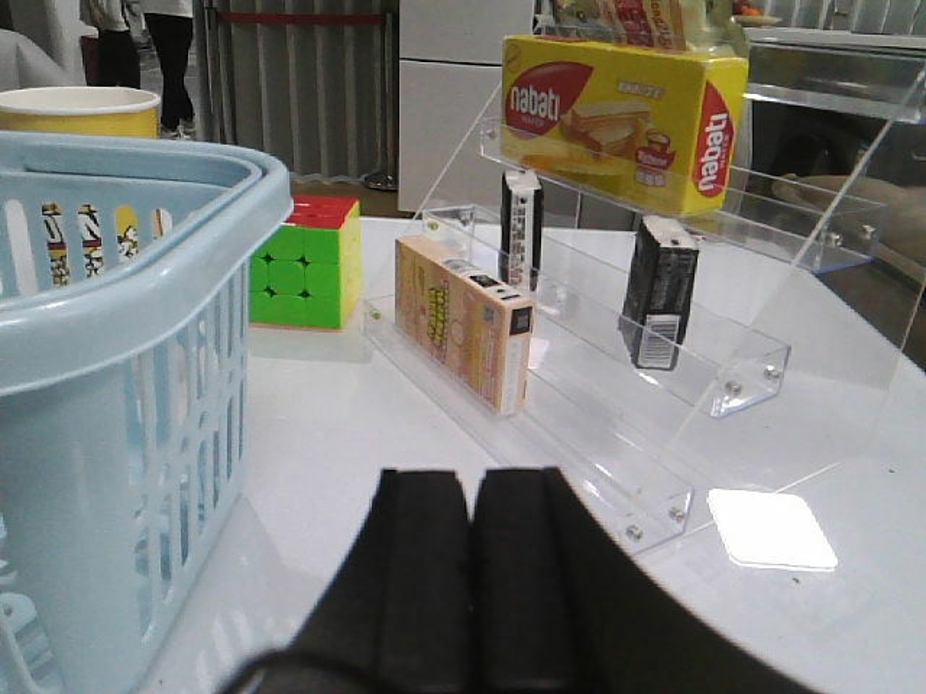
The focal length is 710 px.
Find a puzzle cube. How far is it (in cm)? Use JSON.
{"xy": [307, 260], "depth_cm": 57.8}
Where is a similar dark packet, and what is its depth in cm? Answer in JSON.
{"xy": [521, 224], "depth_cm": 48.9}
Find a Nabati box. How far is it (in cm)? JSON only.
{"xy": [622, 101], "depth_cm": 45.3}
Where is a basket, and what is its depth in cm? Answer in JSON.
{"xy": [130, 289], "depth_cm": 19.7}
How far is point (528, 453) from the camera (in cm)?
45.8
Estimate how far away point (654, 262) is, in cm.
37.9
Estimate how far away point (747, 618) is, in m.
0.344
